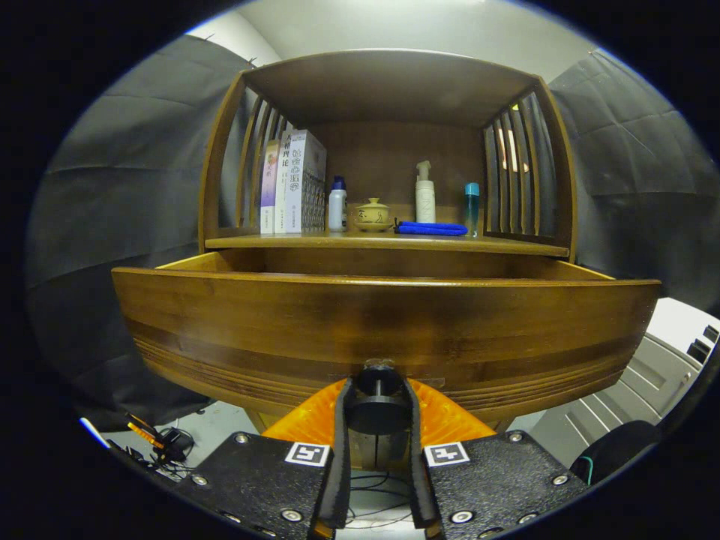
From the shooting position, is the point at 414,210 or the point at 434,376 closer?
the point at 434,376

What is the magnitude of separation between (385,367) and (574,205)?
339 millimetres

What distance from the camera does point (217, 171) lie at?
30.6 cm

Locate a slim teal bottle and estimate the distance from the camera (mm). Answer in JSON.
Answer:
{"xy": [472, 207], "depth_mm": 503}

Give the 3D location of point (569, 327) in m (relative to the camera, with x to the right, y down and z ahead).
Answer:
(0.150, 0.046, 0.124)

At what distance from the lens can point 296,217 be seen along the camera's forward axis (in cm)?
46.0

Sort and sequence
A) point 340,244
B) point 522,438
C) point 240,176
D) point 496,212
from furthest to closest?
point 496,212 > point 240,176 > point 340,244 > point 522,438

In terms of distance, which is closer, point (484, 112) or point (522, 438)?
point (522, 438)

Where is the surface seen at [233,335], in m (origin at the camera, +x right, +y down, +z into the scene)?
(-0.091, 0.052, 0.153)

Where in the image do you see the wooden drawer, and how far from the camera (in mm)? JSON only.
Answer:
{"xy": [383, 322], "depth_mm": 138}

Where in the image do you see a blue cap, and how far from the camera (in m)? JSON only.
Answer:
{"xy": [338, 183], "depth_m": 0.504}

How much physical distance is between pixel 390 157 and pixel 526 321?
1.968 ft

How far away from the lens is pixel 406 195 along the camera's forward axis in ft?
1.99

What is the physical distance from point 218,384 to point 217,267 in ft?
0.66

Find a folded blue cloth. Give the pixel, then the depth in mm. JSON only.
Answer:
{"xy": [431, 228], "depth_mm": 453}

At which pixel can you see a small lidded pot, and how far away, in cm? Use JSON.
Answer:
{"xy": [373, 214], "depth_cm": 50.7}

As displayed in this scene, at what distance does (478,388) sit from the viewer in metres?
0.14

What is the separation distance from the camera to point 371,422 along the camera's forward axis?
0.341ft

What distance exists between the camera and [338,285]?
13.6cm

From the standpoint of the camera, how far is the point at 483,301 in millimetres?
128

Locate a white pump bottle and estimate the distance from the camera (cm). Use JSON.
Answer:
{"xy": [424, 193], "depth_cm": 51.8}

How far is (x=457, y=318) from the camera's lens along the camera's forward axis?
0.13m

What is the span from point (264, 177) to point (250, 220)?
4.44 inches
